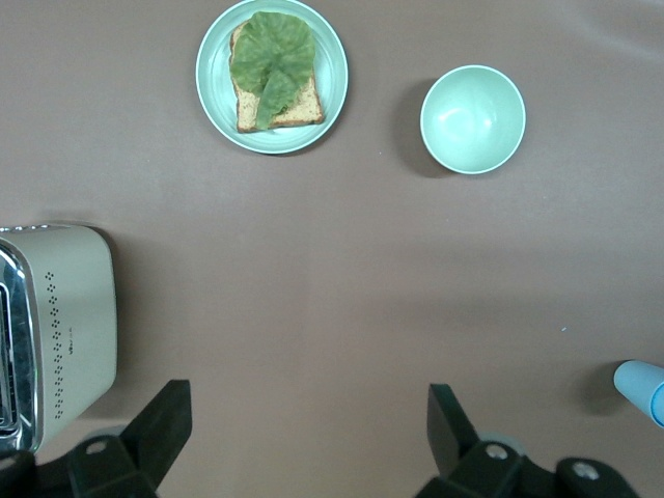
What's the range from the camera to point 340,26? Tell me briefly. The camera is separated from point 340,26 by 54.1 centimeters.
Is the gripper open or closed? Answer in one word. Open
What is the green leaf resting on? The green leaf is resting on a slice of bread.
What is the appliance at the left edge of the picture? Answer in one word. Toaster
